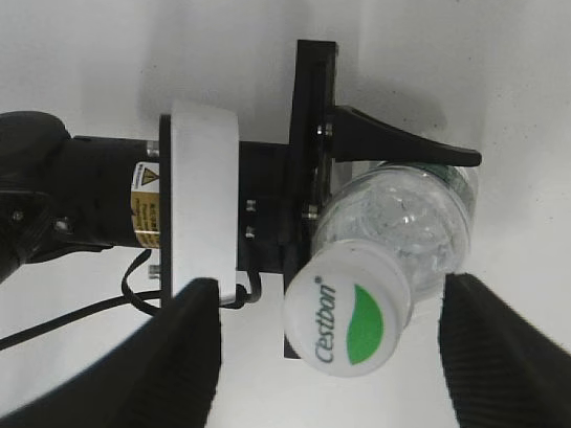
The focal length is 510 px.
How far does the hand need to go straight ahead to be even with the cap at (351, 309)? 0.016 metres
